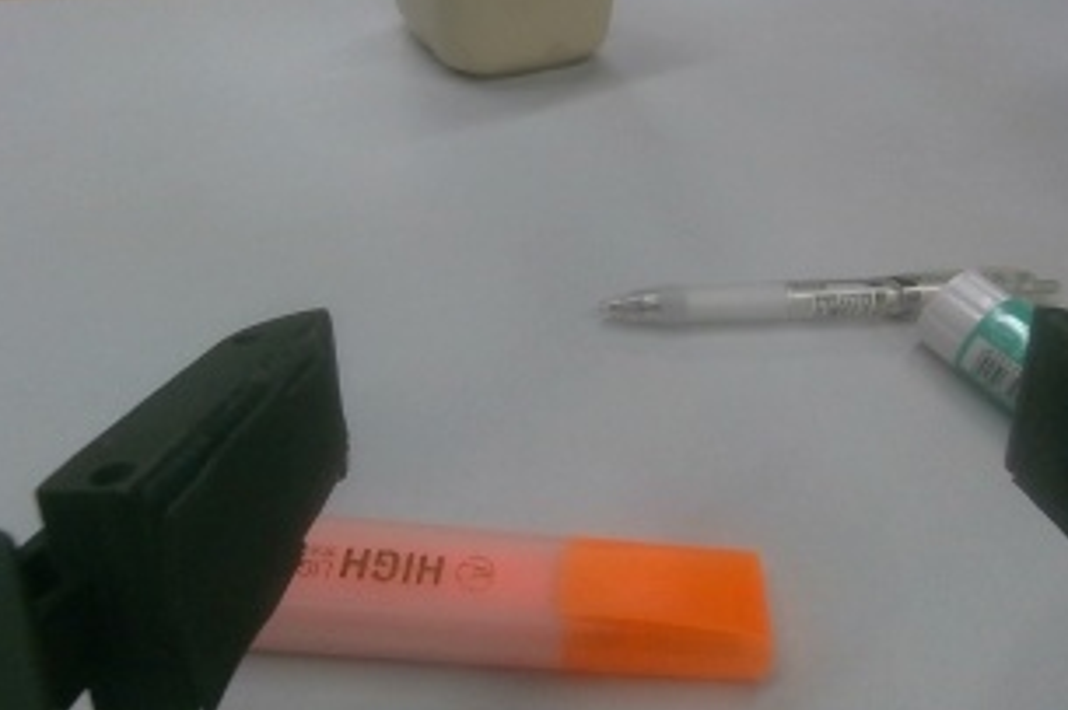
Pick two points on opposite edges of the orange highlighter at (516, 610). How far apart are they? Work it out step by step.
Physical size ≈ 2.4 cm
Edge pixels: (513, 667), (522, 535)
Size in the image = √((522 - 513)² + (667 - 535)²) = 132 px
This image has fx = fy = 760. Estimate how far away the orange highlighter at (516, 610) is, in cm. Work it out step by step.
Depth = focal length · physical size / size in the image = 760 · 2.4 / 132 = 13.8 cm
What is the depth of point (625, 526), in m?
0.17
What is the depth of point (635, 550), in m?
0.15
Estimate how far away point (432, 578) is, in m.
0.14
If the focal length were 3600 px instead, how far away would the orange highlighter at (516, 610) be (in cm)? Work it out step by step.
Depth = focal length · physical size / size in the image = 3600 · 2.4 / 132 = 65.5 cm
